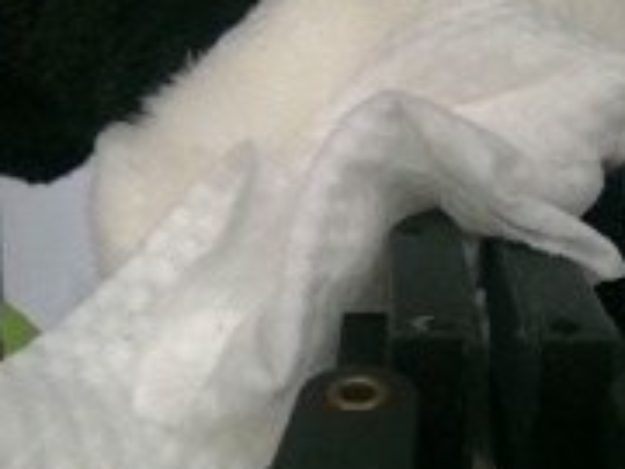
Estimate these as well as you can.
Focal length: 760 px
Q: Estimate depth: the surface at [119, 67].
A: 133 mm
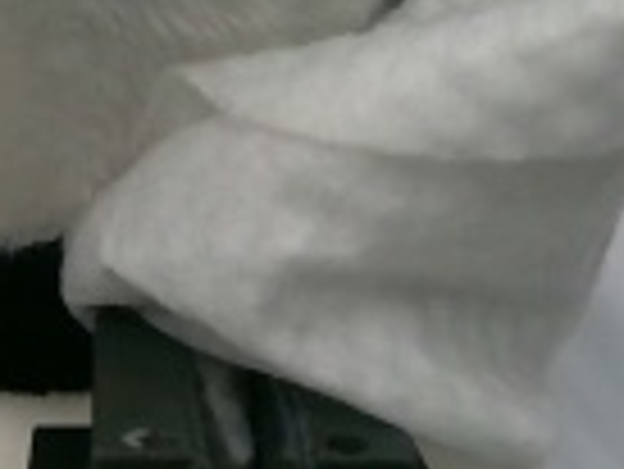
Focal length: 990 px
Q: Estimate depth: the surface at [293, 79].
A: 80 mm
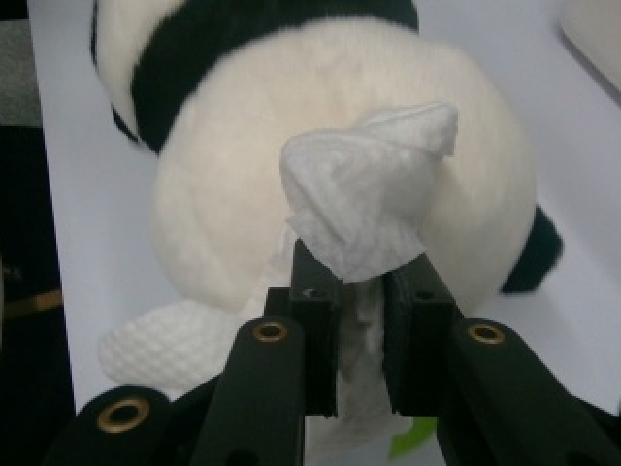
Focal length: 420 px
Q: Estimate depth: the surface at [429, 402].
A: 76 mm
